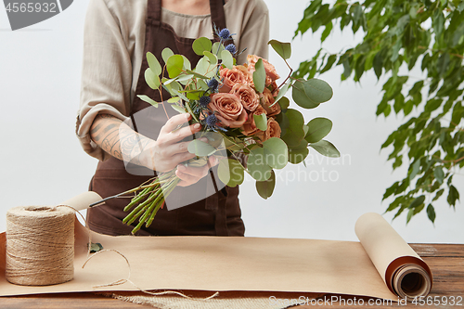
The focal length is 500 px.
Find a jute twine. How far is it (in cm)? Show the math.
Pixel: (40, 245)
Opposite edges: (37, 285), (43, 206)
Size in pixels = sqrt((43 - 37)**2 + (285 - 206)**2) = 79 px
Physical size ~ 13.9 cm
Depth = focal length * physical size / size in pixels = 500 * 13.9 / 79 = 88.0 cm
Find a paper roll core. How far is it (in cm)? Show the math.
Pixel: (411, 281)
Opposite edges: (392, 279), (431, 284)
Size in pixels = sqrt((431 - 392)**2 + (284 - 279)**2) = 39 px
Physical size ~ 7.3 cm
Depth = focal length * physical size / size in pixels = 500 * 7.3 / 39 = 93.6 cm
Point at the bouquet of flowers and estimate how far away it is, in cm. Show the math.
Pixel: (235, 118)
Opposite edges: (122, 194), (328, 84)
Size in pixels = sqrt((328 - 122)**2 + (194 - 84)**2) = 234 px
Physical size ~ 47.2 cm
Depth = focal length * physical size / size in pixels = 500 * 47.2 / 234 = 100.9 cm
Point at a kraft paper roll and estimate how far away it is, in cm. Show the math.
Pixel: (393, 257)
Opposite edges: (361, 216), (423, 295)
Size in pixels = sqrt((423 - 361)**2 + (295 - 216)**2) = 100 px
Physical size ~ 19.4 cm
Depth = focal length * physical size / size in pixels = 500 * 19.4 / 100 = 97.0 cm
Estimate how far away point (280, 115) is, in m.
1.074
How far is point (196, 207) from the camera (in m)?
1.354
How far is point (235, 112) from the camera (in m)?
0.965
